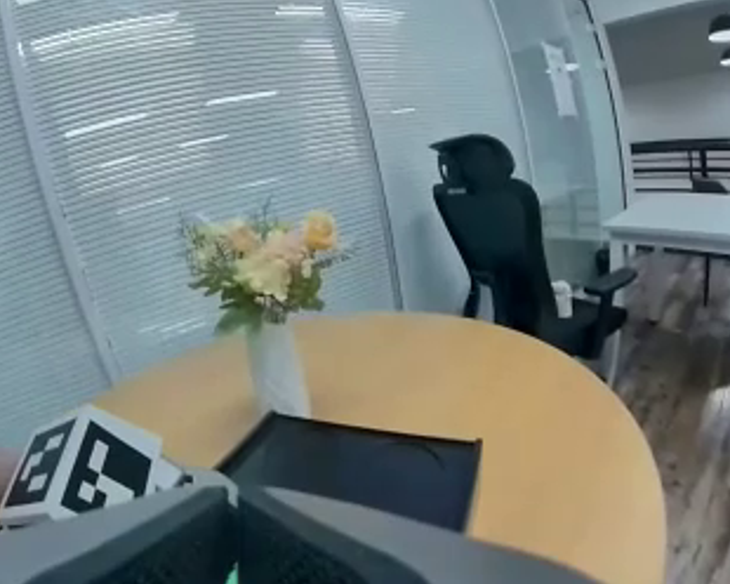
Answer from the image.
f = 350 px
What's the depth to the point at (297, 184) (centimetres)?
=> Roughly 118.1 centimetres.
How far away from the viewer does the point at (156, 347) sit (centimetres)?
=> Roughly 93.4 centimetres from the viewpoint.
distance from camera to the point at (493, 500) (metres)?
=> It's about 0.396 metres away.
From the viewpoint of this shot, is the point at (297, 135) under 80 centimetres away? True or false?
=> False.
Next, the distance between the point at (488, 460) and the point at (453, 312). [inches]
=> It's about 54.6 inches.
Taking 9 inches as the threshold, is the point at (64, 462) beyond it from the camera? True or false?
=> False.
